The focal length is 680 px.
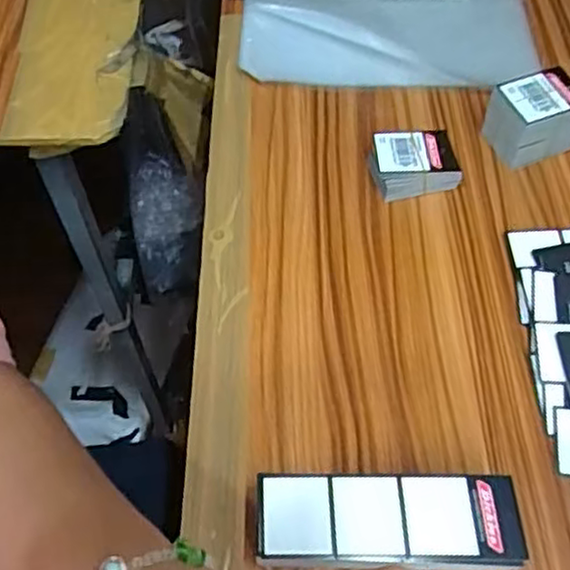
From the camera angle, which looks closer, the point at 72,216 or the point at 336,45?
the point at 336,45

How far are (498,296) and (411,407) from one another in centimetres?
9.3

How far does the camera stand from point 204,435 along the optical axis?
1.256 feet

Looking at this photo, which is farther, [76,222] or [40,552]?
[76,222]

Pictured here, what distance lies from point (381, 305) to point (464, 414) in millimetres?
80

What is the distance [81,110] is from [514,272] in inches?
12.99

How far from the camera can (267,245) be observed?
1.467ft

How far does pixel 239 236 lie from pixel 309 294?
0.207 feet

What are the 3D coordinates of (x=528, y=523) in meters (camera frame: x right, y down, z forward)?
(0.122, 0.120, 0.365)

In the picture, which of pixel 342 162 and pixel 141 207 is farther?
pixel 141 207

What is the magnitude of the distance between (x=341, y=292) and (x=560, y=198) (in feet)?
0.571

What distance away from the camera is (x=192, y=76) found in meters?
0.592

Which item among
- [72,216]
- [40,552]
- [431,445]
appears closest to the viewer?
[40,552]

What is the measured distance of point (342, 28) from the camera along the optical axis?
21.63 inches

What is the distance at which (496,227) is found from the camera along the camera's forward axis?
455 mm

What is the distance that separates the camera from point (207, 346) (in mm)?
407

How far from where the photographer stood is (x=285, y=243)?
1.468 ft

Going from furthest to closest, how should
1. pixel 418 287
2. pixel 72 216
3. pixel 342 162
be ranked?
pixel 72 216 → pixel 342 162 → pixel 418 287

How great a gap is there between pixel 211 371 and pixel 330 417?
0.073m

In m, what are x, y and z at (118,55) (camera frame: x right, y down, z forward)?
(-0.135, -0.186, 0.529)

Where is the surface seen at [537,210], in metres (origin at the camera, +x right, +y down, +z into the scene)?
(0.169, -0.051, 0.471)

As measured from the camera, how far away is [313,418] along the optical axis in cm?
39.2

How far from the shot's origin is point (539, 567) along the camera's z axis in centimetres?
35.5
